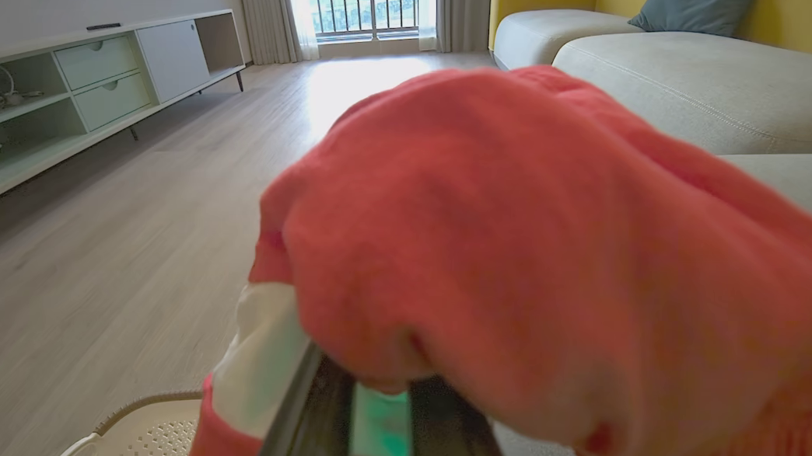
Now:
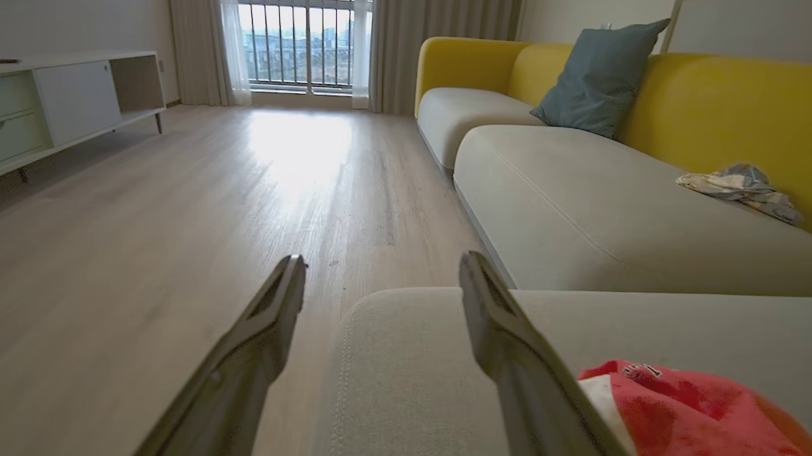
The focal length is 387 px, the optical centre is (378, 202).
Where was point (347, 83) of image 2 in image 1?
[413, 25]
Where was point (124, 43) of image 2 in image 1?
[199, 6]
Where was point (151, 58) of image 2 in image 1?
[228, 16]
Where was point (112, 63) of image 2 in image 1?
[197, 22]
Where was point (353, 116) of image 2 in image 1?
[422, 58]
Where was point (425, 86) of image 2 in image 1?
[500, 13]
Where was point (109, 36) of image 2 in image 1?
[187, 0]
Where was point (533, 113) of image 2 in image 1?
[633, 22]
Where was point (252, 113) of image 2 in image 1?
[321, 65]
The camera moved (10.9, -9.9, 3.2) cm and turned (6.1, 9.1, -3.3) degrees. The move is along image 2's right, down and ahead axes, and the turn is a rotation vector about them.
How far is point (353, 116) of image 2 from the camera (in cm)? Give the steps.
In image 1: (422, 58)
Lens distortion: small
With the camera's turn undone = (422, 58) rotated by (-6.1, -9.1, 3.3) degrees = (367, 105)
Disparity in x = 367 - 353 = 14 px
Pixels from centre = 367 - 378 = -11 px
Depth = (focal length * move right - pixels from centre * move ahead) / disparity = (387 * 10.9 - (-11) * 3.2) / 14 = (4218.3 - (-35.2)) / 14 = 4253.5 / 14 = 303.8 cm
